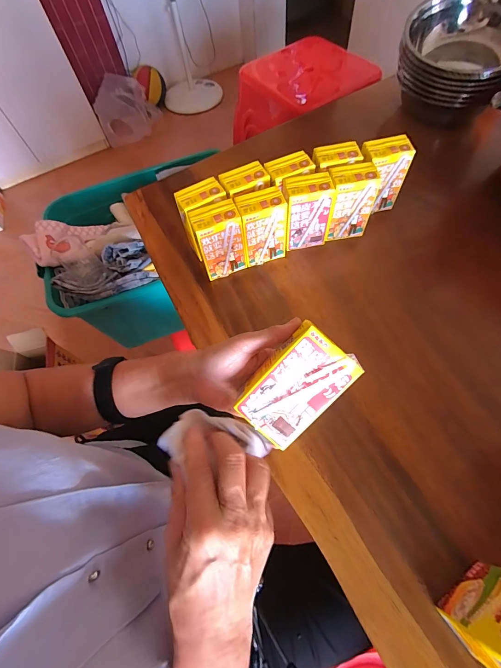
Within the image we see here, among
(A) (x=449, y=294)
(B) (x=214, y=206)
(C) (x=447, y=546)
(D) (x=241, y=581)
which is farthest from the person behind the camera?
(A) (x=449, y=294)

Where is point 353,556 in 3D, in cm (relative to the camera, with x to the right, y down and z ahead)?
(10.5, 22.7, 32.2)

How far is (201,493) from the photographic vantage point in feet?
0.749

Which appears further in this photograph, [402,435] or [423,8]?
[423,8]

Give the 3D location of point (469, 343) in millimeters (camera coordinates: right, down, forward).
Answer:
(295, 12, 417)

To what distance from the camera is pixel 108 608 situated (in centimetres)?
21.8

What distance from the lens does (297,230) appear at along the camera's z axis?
1.528ft

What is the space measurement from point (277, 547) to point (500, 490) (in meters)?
0.354

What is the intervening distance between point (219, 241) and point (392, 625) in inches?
17.92

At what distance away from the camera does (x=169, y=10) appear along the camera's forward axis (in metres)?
1.728

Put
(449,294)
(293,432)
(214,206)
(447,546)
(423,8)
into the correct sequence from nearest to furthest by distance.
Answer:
(293,432) < (447,546) < (214,206) < (449,294) < (423,8)

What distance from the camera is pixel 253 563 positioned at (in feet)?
0.752

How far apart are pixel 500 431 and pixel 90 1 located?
2599 millimetres

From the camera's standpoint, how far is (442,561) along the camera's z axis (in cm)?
31.6

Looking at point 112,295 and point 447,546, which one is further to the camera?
point 112,295

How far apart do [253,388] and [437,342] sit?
0.947 feet

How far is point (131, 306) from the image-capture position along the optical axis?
0.727 m

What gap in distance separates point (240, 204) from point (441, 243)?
0.338m

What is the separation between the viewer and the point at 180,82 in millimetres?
2053

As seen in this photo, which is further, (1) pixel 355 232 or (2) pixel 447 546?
(1) pixel 355 232

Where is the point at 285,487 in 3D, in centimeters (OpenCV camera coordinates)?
(4.0, 17.4, 35.8)

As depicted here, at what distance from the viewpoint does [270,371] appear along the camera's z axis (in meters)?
0.280

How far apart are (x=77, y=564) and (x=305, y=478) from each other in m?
0.231
